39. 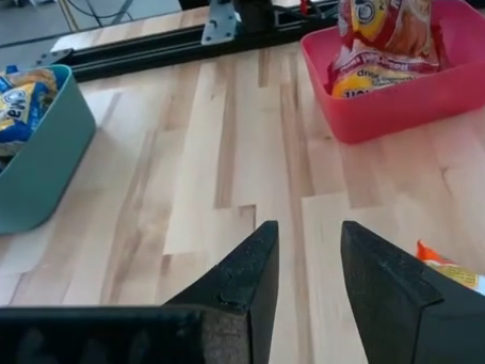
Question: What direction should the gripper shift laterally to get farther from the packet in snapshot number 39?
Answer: Left

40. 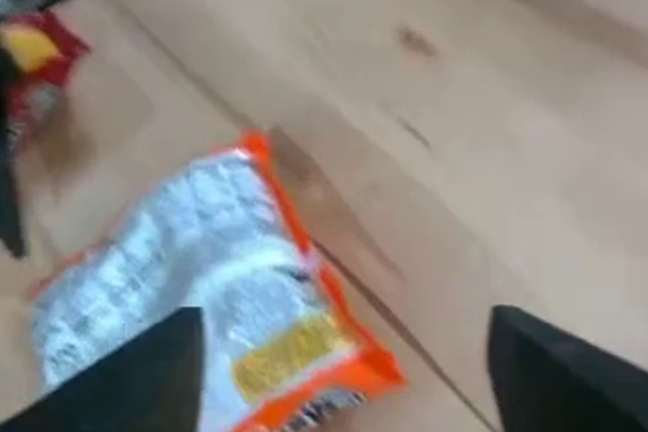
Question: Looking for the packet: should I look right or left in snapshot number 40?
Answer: Left

